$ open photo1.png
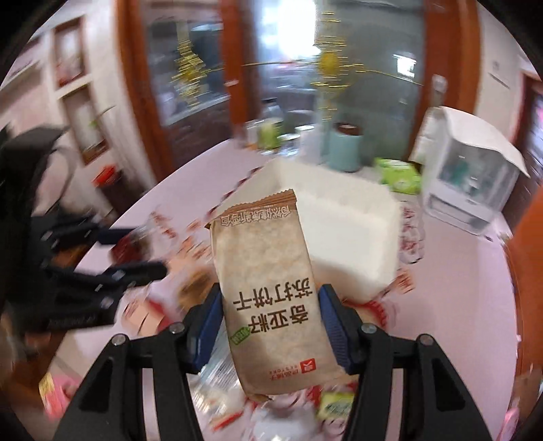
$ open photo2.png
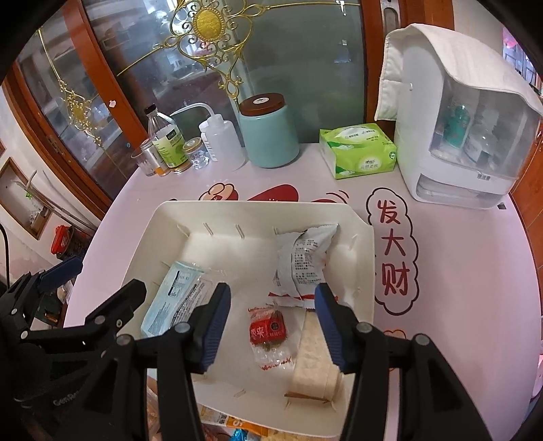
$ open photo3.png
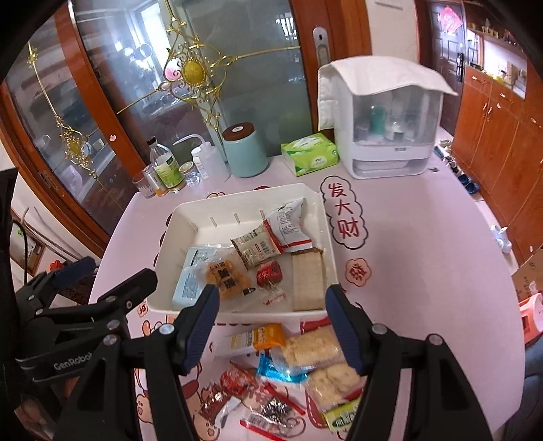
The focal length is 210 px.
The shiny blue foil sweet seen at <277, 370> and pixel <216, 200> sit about 13.4 inches from each other.
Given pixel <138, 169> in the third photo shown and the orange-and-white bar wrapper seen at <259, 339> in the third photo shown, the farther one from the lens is pixel <138, 169> in the third photo shown.
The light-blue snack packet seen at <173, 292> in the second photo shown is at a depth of 10.7 inches.
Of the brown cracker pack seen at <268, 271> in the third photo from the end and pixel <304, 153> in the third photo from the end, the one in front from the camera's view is the brown cracker pack seen at <268, 271> in the third photo from the end.
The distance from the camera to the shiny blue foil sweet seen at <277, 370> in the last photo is 10.3 inches.
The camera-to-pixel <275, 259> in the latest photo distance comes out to 15.5 inches.
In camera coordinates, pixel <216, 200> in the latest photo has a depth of 16.6 inches.
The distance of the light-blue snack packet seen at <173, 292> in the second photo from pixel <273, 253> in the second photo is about 6.3 inches.
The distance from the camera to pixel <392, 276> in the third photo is 12.9 inches.
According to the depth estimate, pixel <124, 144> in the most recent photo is 20.8 inches from the camera.
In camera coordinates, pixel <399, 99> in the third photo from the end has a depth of 17.4 inches.
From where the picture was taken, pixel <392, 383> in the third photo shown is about 1.8 inches away.
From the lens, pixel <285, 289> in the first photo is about 4.2 inches away.
